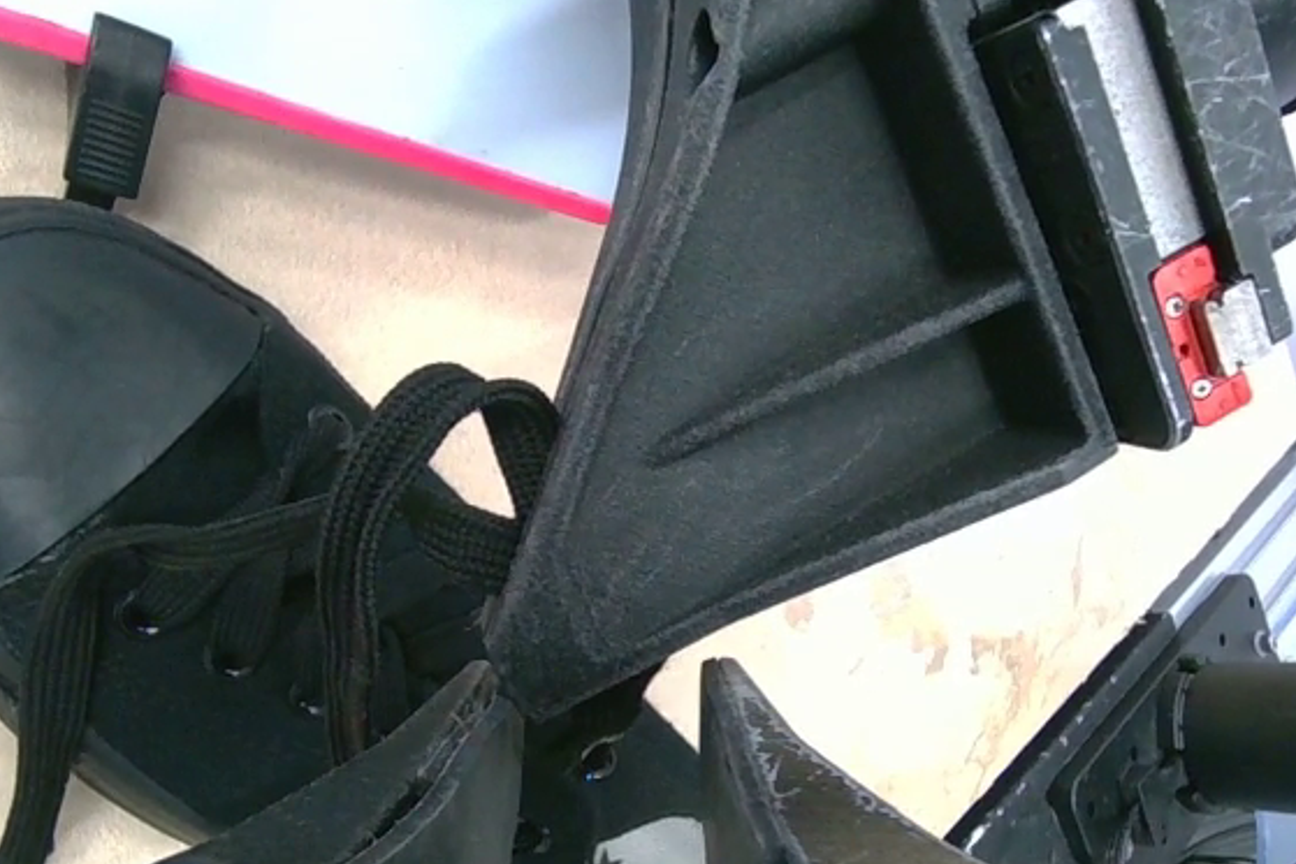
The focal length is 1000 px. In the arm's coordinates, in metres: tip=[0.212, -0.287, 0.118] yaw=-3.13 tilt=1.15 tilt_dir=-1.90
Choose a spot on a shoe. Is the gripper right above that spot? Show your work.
Shoe: pixel (193, 568)
Spot straight below the gripper: (350, 695)
Gap right in the image ≈ -0.046 m
Gap up in the image ≈ 0.020 m
Image right, in the arm's axes = (cos(yaw), sin(yaw)) = (cos(-3.13), sin(-3.13)) = (-1.000, -0.012)
Image up, in the arm's axes = (-sin(yaw), cos(yaw)) = (0.012, -1.000)
Move = gap right * image right + gap up * image up = -0.046 * (-1.000, -0.012) + 0.020 * (0.012, -1.000) = (0.046, -0.019) m
Target = tip + move = (0.212, -0.287) + (0.046, -0.019) = (0.258, -0.306) m
Distance to move = sqrt(0.046^2 + (-0.019)^2) = 0.050 m
Lined up (within 0.02 m)? 0.050 >= 0.02, so no
